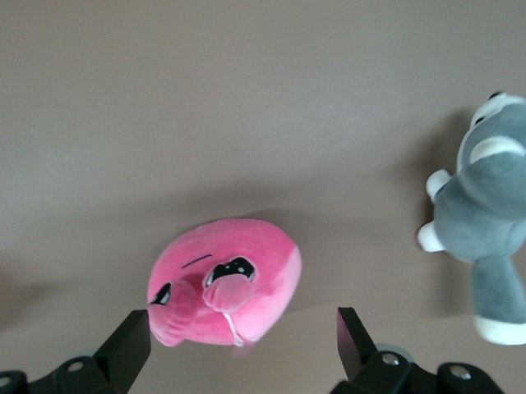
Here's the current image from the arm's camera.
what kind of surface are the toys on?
plain greyish-beige surface
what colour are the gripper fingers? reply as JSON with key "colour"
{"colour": "black"}
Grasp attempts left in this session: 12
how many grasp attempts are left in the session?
There are 12 grasp attempts left.
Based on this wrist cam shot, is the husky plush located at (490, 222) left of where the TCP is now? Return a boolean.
False
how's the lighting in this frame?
The lighting is dim and soft, with blurry shadows around the toys.
